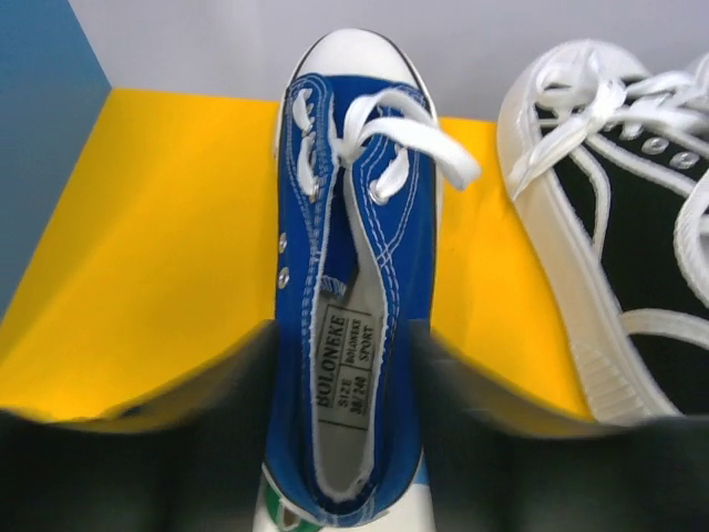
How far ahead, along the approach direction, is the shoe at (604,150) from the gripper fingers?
8.6 cm
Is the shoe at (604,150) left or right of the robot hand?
right
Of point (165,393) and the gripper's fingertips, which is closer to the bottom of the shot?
point (165,393)
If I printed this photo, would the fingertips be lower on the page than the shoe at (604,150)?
yes
